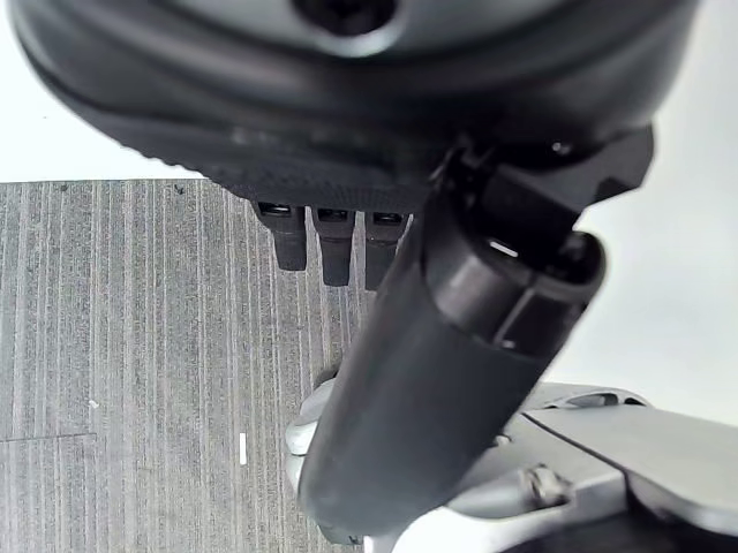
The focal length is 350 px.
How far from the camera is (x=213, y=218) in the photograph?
60.9 centimetres

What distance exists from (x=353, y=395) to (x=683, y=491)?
0.218 feet

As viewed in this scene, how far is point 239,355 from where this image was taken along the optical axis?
587 millimetres

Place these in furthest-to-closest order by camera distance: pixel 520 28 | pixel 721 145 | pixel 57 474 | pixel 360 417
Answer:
pixel 57 474 > pixel 721 145 > pixel 360 417 > pixel 520 28

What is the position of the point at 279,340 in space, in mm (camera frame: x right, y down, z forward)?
(-181, 85, 595)

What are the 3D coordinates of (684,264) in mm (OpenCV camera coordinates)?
(204, -18, 236)

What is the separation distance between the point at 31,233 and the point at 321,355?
1.712 ft

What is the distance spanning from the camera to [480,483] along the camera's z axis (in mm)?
81

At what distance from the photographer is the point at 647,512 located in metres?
0.071

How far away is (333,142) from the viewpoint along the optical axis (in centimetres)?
5.2

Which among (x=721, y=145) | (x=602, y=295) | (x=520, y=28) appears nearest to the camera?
(x=520, y=28)

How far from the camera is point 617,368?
30.6 cm

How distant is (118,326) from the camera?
1.881 ft

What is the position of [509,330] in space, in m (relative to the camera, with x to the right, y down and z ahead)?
(0.017, 0.005, 0.048)

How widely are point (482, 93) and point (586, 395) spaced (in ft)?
0.420

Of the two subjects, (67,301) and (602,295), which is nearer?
(602,295)

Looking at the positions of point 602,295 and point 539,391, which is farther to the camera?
point 602,295

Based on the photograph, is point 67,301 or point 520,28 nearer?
point 520,28

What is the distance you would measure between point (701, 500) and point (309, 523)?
2.096ft

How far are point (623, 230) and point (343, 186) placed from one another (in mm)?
303

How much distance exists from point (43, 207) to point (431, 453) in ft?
2.612

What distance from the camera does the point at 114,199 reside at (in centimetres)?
59.5

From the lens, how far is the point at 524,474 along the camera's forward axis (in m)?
0.082
